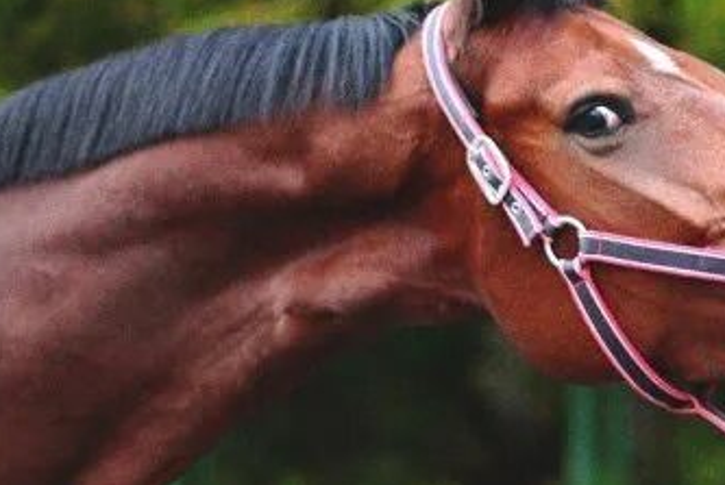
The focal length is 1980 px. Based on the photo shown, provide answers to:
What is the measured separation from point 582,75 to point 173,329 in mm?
696

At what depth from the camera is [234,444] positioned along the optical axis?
11.9 metres

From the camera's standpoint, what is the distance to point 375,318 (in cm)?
291

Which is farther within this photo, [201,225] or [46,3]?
[46,3]

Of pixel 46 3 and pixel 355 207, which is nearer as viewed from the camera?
pixel 355 207

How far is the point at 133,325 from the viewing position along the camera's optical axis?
2.90m

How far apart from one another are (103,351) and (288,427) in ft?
30.3

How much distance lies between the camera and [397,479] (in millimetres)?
12014

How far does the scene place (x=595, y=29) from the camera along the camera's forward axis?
2861mm

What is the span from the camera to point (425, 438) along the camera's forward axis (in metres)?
12.2

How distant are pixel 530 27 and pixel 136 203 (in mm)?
625

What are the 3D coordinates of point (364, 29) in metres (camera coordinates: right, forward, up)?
(0.00, 2.95, 0.31)

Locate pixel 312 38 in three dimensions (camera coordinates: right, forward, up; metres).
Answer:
(-0.07, 2.95, 0.30)

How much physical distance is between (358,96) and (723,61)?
5.76 metres

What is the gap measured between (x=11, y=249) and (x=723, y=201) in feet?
3.44

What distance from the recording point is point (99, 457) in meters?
2.91

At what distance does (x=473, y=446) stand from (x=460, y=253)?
30.8ft

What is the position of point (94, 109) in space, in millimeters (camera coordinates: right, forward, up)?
(-394, 2987, 196)

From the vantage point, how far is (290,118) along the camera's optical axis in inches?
114

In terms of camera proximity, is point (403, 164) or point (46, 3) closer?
point (403, 164)

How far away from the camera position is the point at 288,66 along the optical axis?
9.55 ft
